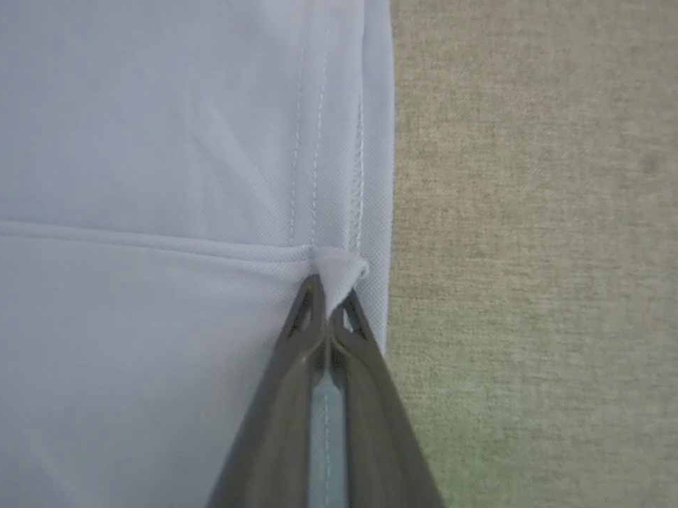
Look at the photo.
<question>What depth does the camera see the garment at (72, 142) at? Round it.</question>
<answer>About 0.11 metres.</answer>
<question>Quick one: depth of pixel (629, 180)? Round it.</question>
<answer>About 0.10 metres.</answer>
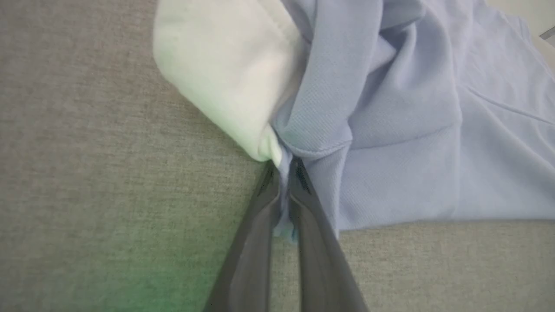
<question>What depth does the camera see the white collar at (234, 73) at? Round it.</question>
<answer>About 0.08 metres.</answer>
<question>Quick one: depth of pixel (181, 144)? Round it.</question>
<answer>About 0.10 metres.</answer>
